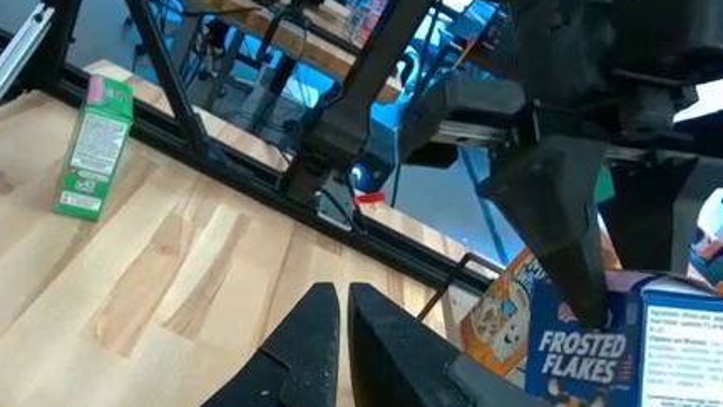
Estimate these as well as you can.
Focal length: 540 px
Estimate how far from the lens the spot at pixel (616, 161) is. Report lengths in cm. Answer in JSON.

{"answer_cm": 27.4}

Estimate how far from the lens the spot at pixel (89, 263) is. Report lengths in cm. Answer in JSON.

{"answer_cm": 47.0}

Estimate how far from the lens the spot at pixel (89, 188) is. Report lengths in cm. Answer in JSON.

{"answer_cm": 49.3}

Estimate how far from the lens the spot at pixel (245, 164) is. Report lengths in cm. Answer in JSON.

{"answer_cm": 74.2}

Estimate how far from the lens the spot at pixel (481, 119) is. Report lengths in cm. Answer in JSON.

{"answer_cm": 23.0}

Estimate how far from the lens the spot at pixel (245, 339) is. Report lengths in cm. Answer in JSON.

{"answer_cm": 49.8}

